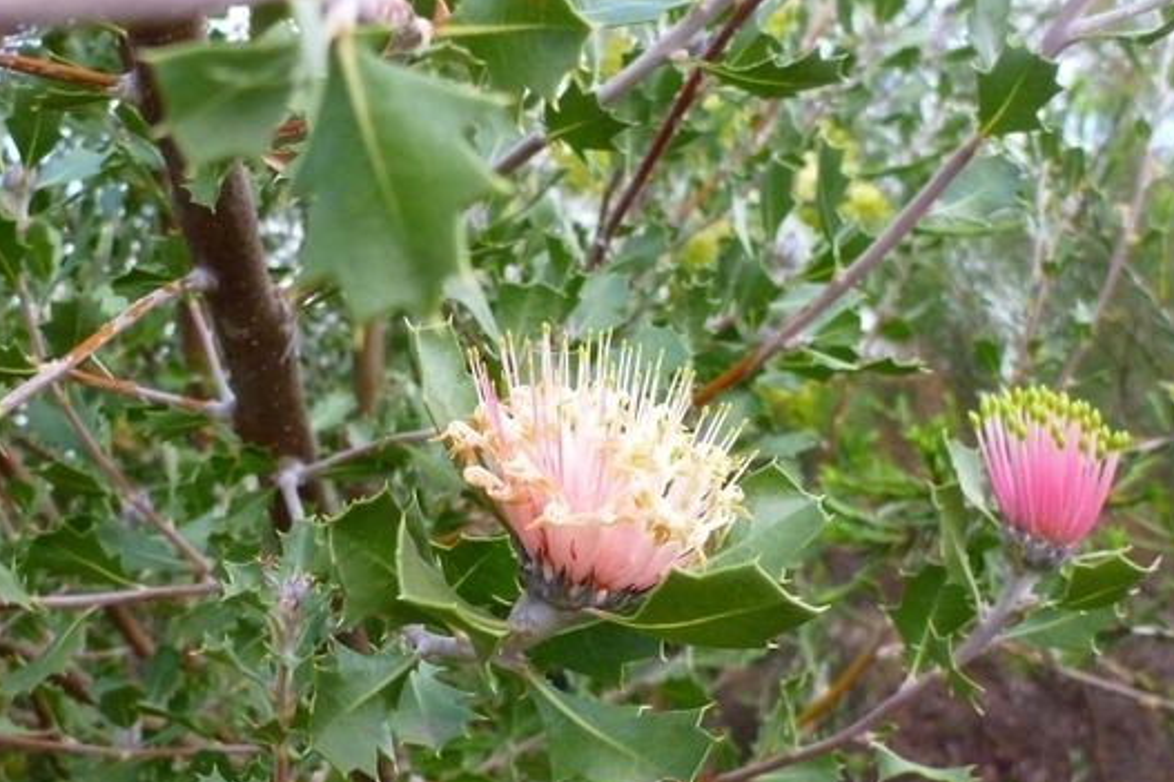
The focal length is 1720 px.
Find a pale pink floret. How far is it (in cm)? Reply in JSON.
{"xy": [595, 468], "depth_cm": 40.7}
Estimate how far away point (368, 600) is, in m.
0.365
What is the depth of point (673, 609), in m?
0.357
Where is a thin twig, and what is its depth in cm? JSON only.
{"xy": [700, 74], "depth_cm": 50.8}
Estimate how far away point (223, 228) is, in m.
0.467
